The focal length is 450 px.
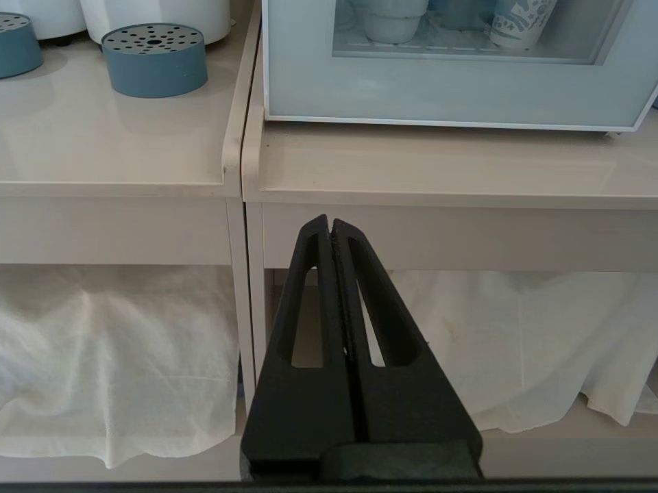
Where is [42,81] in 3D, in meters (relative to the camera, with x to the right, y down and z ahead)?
(-0.355, -0.204, 0.521)

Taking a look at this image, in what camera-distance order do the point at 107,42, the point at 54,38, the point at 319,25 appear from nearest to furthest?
1. the point at 319,25
2. the point at 107,42
3. the point at 54,38

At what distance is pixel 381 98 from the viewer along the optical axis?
443 mm

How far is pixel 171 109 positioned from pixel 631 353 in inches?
29.95

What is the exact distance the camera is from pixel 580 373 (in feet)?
2.441

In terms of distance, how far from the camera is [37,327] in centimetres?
62.6

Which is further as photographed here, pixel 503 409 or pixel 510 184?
pixel 503 409

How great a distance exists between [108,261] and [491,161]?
1.288ft

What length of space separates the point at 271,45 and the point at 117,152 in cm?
17.6

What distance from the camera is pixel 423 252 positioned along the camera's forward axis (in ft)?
1.483

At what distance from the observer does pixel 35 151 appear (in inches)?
15.79

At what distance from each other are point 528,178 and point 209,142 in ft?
1.001

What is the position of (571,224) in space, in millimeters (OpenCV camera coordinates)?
(227, -21, 440)

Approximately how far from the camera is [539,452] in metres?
0.799

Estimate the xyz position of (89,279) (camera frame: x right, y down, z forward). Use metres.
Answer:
(-0.357, 0.049, 0.631)

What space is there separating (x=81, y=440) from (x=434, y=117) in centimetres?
70.6

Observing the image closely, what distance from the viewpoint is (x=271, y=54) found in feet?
1.335

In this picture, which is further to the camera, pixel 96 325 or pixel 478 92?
pixel 96 325

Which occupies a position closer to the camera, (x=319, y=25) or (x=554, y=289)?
(x=319, y=25)

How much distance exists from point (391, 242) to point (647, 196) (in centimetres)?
22.9

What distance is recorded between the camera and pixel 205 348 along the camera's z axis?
27.07 inches

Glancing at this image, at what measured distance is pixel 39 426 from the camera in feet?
2.212

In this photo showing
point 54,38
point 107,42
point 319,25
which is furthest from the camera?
point 54,38
